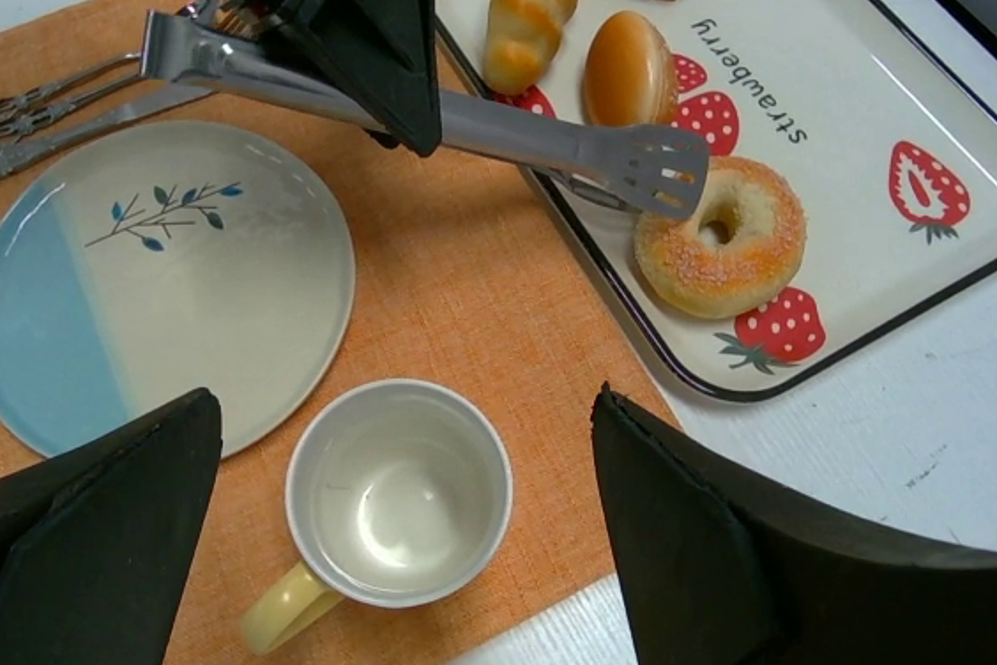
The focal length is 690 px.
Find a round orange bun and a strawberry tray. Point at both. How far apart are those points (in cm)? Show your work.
Round orange bun: at (630, 68), depth ≈ 38.9 cm
Strawberry tray: at (860, 110), depth ≈ 42.9 cm
Gap in the image plane ≈ 15.6 cm
Depth gap = 42.9 − 38.9 = 4.0 cm
Distance = √(gap in the image plane² + depth gap²) = √(15.6² + 4.0²) = 16.1 cm
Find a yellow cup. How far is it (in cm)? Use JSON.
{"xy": [398, 499], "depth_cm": 33.5}
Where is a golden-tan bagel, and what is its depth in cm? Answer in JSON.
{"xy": [722, 234], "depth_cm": 38.7}
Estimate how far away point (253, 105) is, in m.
0.43
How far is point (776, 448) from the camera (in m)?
0.35
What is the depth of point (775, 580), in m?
0.07
